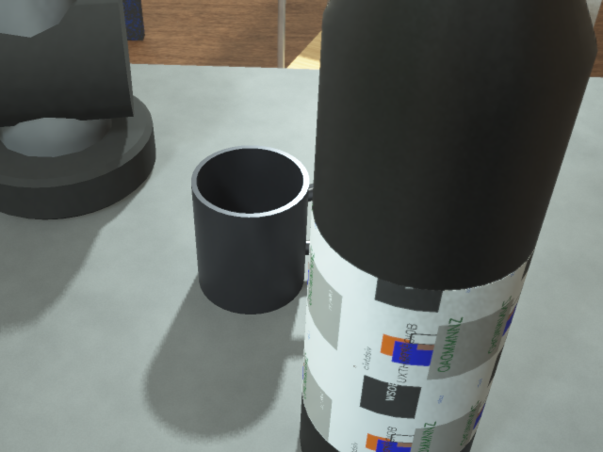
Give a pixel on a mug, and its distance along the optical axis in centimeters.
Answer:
[251,244], 42.2 centimeters

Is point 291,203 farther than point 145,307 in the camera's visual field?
No

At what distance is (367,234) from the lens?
257mm

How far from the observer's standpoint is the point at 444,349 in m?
0.285

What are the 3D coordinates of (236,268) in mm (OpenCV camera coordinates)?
(-38, 25, 435)

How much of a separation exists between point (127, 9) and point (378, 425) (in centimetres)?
214.7

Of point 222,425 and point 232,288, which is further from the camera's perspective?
point 232,288

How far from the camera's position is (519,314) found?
467mm

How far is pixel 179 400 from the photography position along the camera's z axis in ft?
1.348

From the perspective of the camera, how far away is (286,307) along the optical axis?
18.31 inches

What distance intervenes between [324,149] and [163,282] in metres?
0.246

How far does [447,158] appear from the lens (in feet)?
0.744

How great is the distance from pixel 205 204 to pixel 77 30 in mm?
142

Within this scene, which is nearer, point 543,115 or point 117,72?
point 543,115

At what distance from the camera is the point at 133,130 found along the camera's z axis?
54.2 centimetres

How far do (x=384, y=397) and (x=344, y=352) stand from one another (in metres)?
0.025

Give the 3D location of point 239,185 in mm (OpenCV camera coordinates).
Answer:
(-39, -25, 475)

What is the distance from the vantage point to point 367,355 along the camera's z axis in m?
0.294
